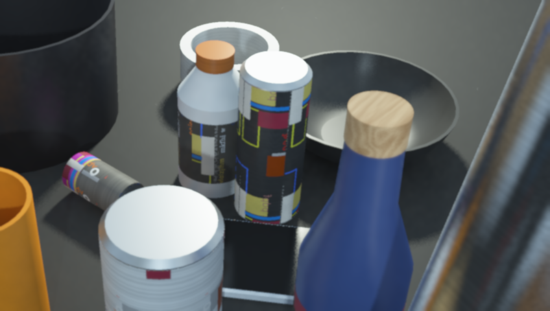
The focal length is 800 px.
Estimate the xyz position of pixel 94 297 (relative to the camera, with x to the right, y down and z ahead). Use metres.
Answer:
(-0.128, 0.101, 0.570)

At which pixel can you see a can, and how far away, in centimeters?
[271, 136], 58.4 centimeters

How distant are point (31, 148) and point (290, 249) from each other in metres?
0.234

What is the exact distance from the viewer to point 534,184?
9.75 inches

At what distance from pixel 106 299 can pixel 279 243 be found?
0.164m

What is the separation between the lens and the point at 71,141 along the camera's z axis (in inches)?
26.99

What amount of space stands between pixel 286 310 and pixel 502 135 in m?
0.340

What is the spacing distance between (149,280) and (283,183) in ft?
0.606

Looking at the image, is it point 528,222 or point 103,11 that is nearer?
point 528,222

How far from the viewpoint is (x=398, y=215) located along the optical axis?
39.3 centimetres

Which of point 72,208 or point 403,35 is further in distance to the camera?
point 403,35

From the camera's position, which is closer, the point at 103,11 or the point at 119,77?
the point at 103,11

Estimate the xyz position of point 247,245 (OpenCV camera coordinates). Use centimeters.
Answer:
(-2.1, 6.9, 61.0)

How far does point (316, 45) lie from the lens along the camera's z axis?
889 millimetres

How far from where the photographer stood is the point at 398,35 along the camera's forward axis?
918 mm

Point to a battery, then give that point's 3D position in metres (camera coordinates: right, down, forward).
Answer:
(96,180), at (-0.139, 0.020, 0.628)

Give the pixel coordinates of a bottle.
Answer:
(361, 217)

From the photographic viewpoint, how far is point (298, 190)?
633 millimetres

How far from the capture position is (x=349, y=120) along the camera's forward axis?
1.183 ft

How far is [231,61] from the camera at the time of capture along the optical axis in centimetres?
61.2
